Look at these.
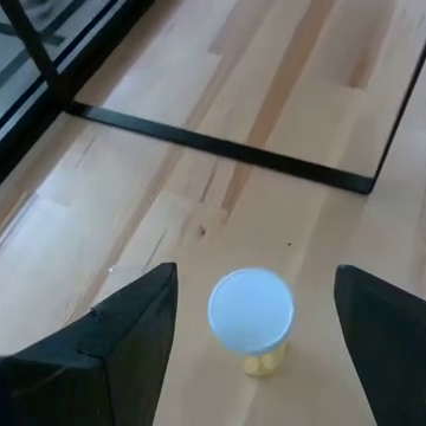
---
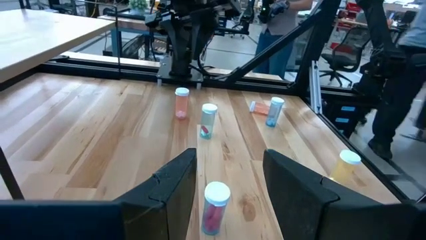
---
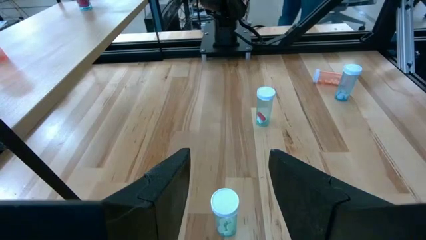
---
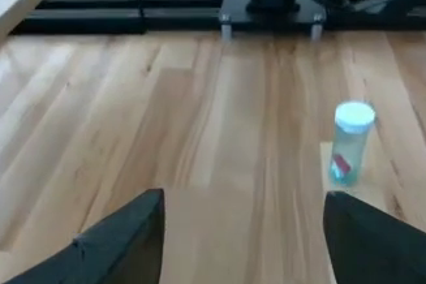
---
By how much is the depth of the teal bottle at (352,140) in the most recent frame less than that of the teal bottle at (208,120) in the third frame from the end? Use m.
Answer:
0.090
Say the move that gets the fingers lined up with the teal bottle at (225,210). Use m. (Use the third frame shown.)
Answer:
left: 0.000 and down: 0.084
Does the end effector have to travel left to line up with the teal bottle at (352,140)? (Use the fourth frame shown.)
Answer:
nope
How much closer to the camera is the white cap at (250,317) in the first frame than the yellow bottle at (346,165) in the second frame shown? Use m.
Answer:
0.199
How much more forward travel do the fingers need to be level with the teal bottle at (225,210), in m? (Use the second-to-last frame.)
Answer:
0.057
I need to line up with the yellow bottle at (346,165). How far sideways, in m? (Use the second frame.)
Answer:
right: 0.182
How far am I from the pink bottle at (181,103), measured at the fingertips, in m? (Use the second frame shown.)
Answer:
0.336
